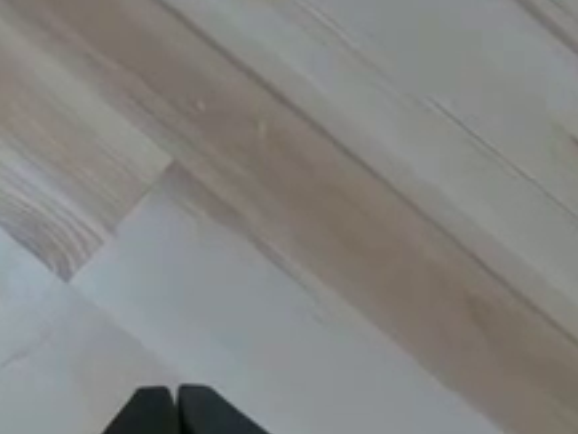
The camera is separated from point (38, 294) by 8 inches.
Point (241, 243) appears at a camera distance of 9 inches.
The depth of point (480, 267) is 10 inches.
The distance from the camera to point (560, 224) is 10 inches.
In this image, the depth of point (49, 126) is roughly 8 inches.
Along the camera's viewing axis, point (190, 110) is 9 inches out.
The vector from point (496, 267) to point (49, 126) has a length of 5 inches.
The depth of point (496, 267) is 10 inches.
